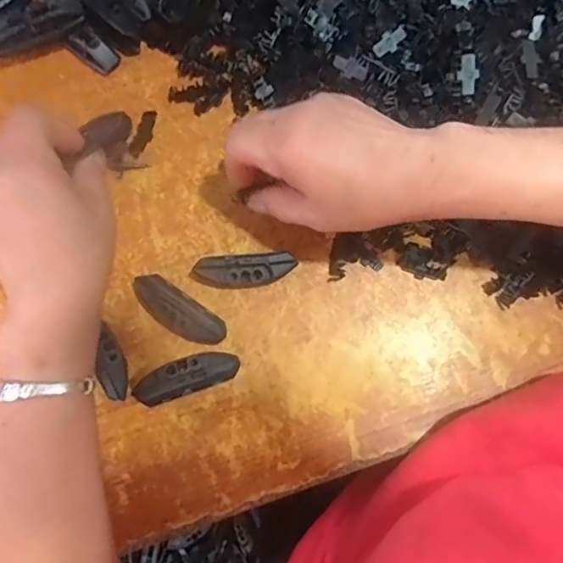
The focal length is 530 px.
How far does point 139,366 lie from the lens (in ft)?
1.22

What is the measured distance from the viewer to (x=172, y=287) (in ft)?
1.22

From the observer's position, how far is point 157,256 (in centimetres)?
38.6

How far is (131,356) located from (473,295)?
247mm

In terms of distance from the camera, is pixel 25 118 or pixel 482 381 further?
pixel 482 381

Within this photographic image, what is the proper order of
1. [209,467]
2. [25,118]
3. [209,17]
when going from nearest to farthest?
[25,118] → [209,467] → [209,17]

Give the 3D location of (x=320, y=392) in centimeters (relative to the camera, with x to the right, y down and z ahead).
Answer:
(2.7, 7.7, 37.0)

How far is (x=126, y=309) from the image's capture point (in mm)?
377

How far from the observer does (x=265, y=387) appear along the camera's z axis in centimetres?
37.0

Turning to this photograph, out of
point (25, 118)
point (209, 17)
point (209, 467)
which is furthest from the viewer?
point (209, 17)

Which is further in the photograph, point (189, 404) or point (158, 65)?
point (158, 65)

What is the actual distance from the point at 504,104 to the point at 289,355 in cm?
22.9

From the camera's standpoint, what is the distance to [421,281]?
0.38 m

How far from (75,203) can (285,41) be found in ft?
0.66

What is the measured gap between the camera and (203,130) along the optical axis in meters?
0.41

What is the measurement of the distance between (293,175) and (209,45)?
0.18m

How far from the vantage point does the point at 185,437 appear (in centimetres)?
36.2

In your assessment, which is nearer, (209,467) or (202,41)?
(209,467)

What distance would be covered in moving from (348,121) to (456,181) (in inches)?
2.65

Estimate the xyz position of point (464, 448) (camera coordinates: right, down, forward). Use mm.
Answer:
(112, 103, 326)

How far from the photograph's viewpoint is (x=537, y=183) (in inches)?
11.08

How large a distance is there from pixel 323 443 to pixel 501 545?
0.455ft

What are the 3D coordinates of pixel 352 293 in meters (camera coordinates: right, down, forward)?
(0.051, 0.009, 0.380)
